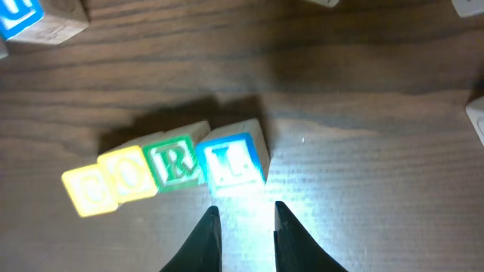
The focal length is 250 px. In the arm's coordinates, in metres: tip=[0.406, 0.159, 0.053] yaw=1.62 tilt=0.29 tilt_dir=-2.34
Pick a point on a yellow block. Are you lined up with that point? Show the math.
Yellow block: at (123, 162)
Where the gripper would land: (252, 189)
Error right in the image ≈ -0.073 m
Error up in the image ≈ 0.010 m
Image right, in the arm's axes = (cos(yaw), sin(yaw)) = (cos(1.62), sin(1.62)) = (-0.049, 0.999)
Image up, in the arm's axes = (-sin(yaw), cos(yaw)) = (-0.999, -0.049)
Move = error right · image right + error up · image up = -0.073 · (-0.049, 0.999) + 0.010 · (-0.999, -0.049) = (-0.006, -0.073) m
Goal = tip + move = (0.406, 0.159) + (-0.006, -0.073) = (0.400, 0.086) m
Distance to move = √((-0.006)² + (-0.073)²) = 0.073 m
Lined up (within 0.02 m)? 0.073 ≥ 0.02, so no
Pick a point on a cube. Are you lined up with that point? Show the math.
Cube: at (232, 154)
Where the gripper would land: (252, 189)
Error right in the image ≈ -0.010 m
Error up in the image ≈ 0.019 m
Image right, in the arm's axes = (cos(yaw), sin(yaw)) = (cos(1.62), sin(1.62)) = (-0.049, 0.999)
Image up, in the arm's axes = (-sin(yaw), cos(yaw)) = (-0.999, -0.049)
Move = error right · image right + error up · image up = -0.010 · (-0.049, 0.999) + 0.019 · (-0.999, -0.049) = (-0.018, -0.011) m
Goal = tip + move = (0.406, 0.159) + (-0.018, -0.011) = (0.388, 0.148) m
Distance to move = √((-0.018)² + (-0.011)²) = 0.021 m
Lined up (within 0.02 m)? 0.021 ≥ 0.02, so no
